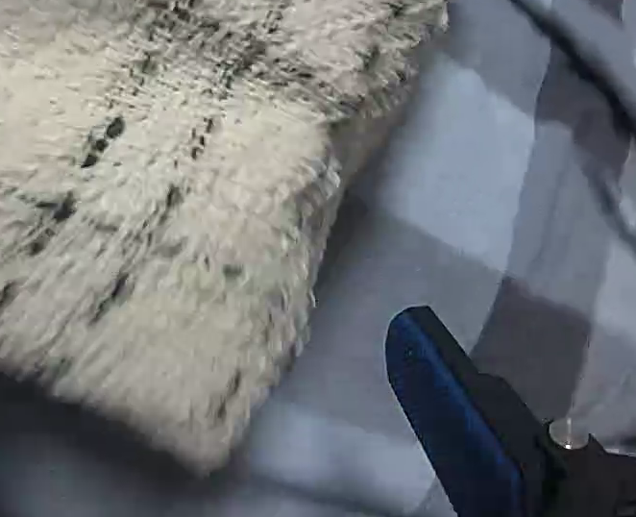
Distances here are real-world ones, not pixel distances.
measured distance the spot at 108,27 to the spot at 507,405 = 3.8 inches.
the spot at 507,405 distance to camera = 3.6 inches.
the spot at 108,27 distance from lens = 3.9 inches.
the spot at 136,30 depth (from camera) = 3.9 inches.
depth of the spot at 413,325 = 4.5 inches.
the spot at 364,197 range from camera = 7.4 inches.
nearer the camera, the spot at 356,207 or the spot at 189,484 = The spot at 189,484.
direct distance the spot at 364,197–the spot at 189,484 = 3.9 inches.
